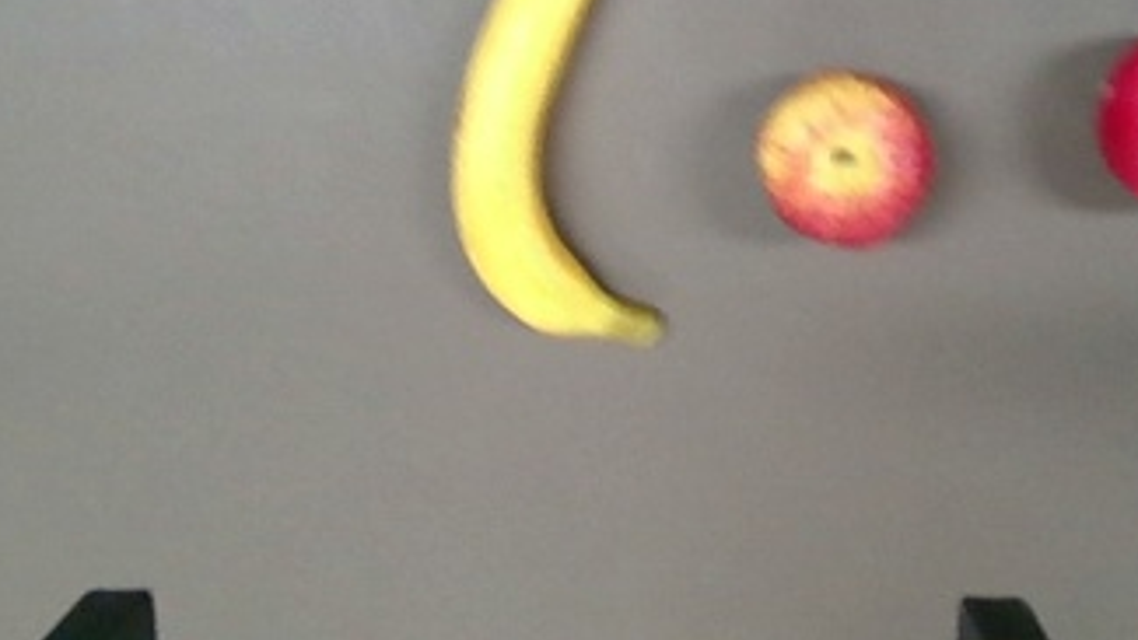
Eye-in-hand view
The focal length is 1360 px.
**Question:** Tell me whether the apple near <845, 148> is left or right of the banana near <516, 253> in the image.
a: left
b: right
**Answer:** b: right

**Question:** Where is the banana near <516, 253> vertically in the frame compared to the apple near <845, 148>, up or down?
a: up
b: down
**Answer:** b: down

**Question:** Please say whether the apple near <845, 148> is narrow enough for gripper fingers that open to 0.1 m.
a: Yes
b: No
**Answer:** a: Yes

